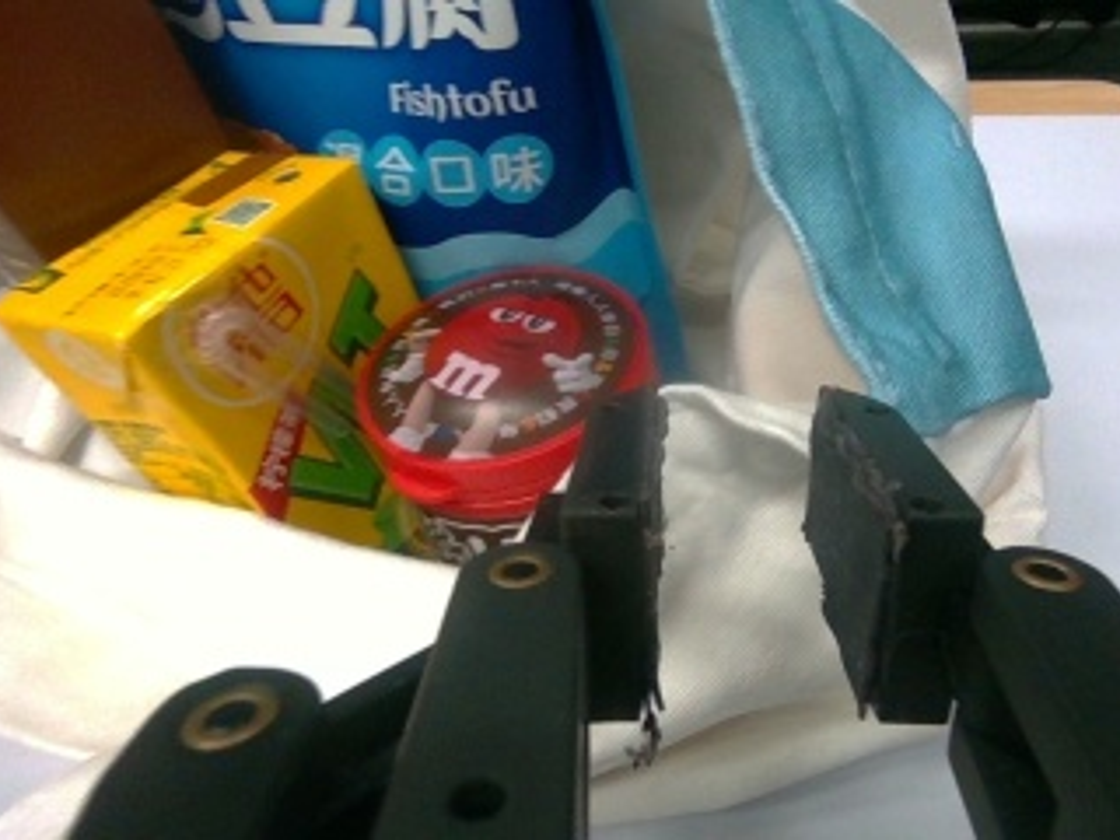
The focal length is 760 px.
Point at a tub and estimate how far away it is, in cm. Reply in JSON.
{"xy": [505, 383], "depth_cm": 15.5}
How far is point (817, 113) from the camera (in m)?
0.144
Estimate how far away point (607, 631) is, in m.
0.076
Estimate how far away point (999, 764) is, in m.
0.067
